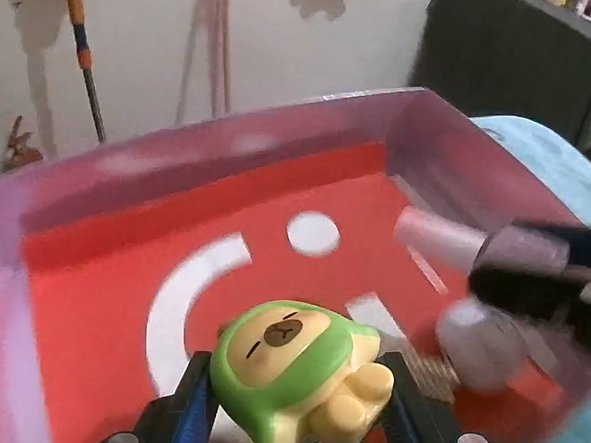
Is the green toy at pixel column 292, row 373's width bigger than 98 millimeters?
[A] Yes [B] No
B
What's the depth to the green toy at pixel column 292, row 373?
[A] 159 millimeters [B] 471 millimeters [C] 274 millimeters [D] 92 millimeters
D
